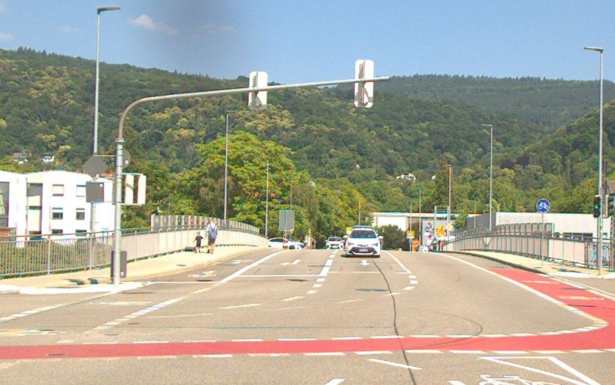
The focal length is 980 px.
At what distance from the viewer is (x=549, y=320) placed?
741 inches

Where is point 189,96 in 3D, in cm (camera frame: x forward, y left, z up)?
(2898, 343, 268)

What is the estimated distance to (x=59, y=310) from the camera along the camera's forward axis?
2016cm

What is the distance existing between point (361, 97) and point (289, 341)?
602 inches

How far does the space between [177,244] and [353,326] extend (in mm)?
33639

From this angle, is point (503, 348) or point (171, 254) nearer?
point (503, 348)

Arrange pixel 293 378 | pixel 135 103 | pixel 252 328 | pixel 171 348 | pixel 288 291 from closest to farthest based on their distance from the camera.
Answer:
pixel 293 378
pixel 171 348
pixel 252 328
pixel 288 291
pixel 135 103

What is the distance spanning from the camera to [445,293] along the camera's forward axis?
85.9 feet

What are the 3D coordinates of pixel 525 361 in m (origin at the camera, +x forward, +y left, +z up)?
(12.28, -2.78, -2.05)

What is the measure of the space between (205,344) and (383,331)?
332cm

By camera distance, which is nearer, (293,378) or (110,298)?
(293,378)

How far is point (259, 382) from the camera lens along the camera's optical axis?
1019cm

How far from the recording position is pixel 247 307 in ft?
68.8

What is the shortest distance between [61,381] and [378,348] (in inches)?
178

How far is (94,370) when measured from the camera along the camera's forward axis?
11.2 meters

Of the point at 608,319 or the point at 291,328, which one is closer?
the point at 291,328

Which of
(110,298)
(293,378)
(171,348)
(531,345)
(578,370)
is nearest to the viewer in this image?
(293,378)

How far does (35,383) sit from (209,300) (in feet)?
42.2

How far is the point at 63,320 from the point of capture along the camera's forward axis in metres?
17.9

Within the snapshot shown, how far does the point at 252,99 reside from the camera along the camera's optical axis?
2913 cm

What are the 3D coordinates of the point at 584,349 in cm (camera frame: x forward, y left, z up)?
(1393, -402, -217)

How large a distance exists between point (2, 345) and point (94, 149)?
76.3ft

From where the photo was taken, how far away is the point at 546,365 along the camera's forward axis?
12.0 metres
